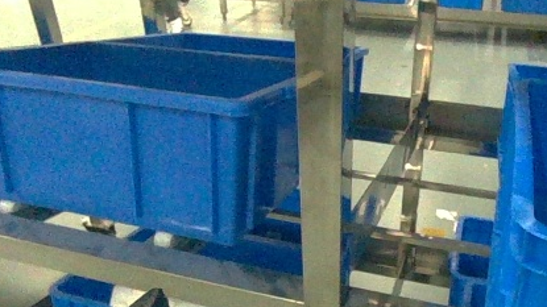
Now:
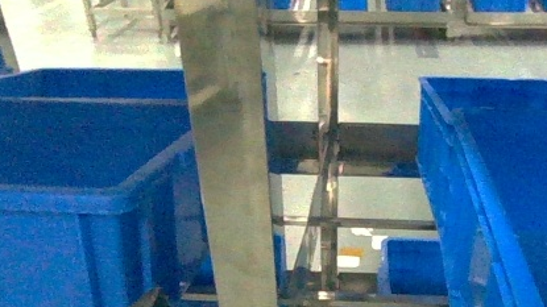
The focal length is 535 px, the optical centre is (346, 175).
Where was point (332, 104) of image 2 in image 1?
[425, 85]
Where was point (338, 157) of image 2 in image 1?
[425, 131]
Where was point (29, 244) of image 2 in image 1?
[173, 135]
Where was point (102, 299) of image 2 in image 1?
[217, 185]
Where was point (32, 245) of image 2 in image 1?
[175, 136]
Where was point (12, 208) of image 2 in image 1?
[166, 105]
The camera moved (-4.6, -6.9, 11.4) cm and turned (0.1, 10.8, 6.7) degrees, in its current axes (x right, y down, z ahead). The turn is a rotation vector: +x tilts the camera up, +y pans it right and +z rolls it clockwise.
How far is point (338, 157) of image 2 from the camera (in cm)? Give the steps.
Match in image 1: (425, 131)
Lens distortion: small
Without the rotation = (425, 131) rotated by (-0.1, -10.8, -6.7) degrees = (318, 129)
Shift in y = 129 − 157 = -28 px
Pixels from centre = 129 − 175 = -46 px
Depth = (focal length × move down − pixels from centre × move ahead) / shift = (535 × (-6.9) − (-46) × 11.4) / (-28) = (-3691.5 − (-524.4)) / (-28) = -3167.1 / (-28) = 113.1 cm
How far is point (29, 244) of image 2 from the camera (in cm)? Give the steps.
Match in image 1: (173, 135)
Lens distortion: small
Without the rotation = (173, 135) rotated by (-0.1, -10.8, -6.7) degrees = (49, 161)
Shift in y = 161 − 244 = -83 px
Pixels from centre = 161 − 175 = -14 px
Depth = (focal length × move down − pixels from centre × move ahead) / shift = (535 × (-6.9) − (-14) × 11.4) / (-83) = (-3691.5 − (-159.6)) / (-83) = -3531.9 / (-83) = 42.6 cm
